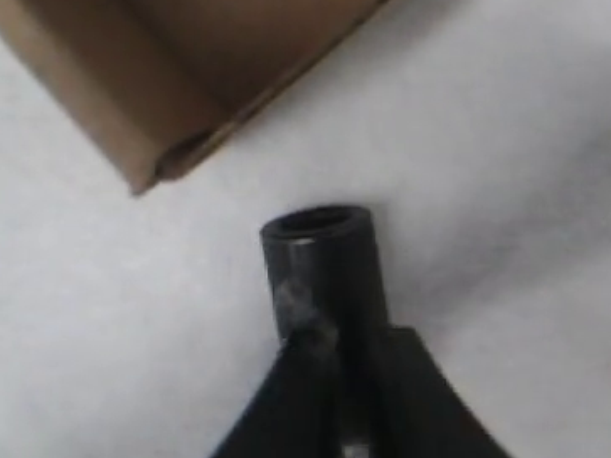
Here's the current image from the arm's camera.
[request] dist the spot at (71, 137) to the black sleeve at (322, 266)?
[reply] 4.8 centimetres
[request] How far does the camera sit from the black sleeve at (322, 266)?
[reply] 12.5 centimetres
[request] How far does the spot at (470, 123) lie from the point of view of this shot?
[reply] 13.9 centimetres
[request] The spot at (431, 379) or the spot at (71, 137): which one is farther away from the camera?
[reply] the spot at (71, 137)
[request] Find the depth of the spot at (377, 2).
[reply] 12.8 centimetres
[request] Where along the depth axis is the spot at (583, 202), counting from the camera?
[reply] 14.1 centimetres
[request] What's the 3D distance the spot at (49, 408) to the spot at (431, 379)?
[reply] 7.6 centimetres
